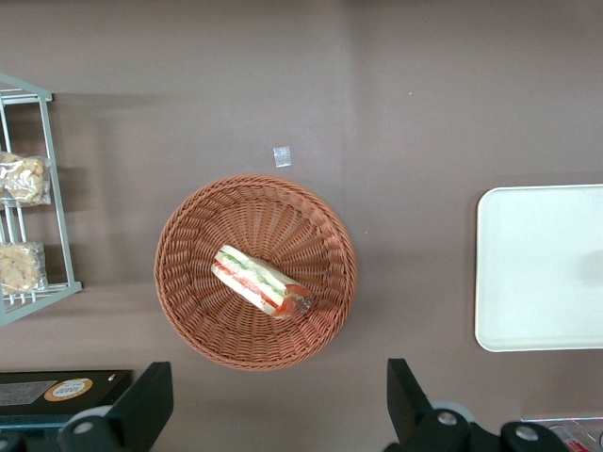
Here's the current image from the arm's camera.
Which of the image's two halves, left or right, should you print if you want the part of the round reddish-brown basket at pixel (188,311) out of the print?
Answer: right
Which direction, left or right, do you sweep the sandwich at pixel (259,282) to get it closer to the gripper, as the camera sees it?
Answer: right
